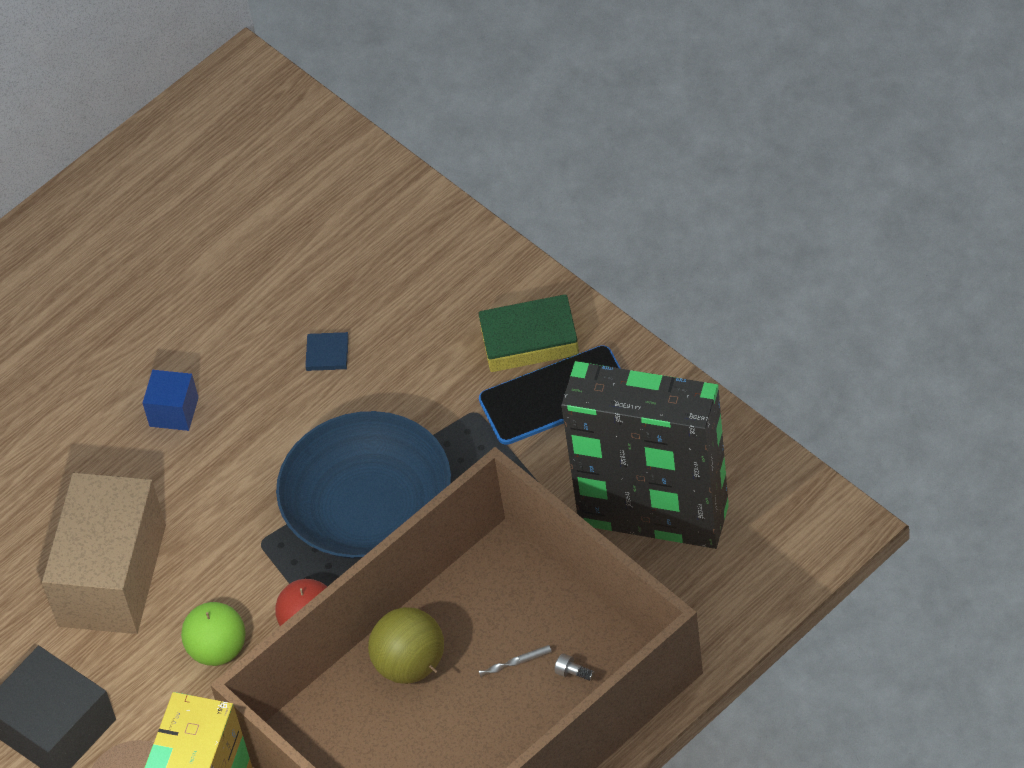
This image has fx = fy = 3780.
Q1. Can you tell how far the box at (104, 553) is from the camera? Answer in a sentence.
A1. That's 3.99 meters.

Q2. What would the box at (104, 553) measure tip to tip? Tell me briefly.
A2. 0.17 meters or so.

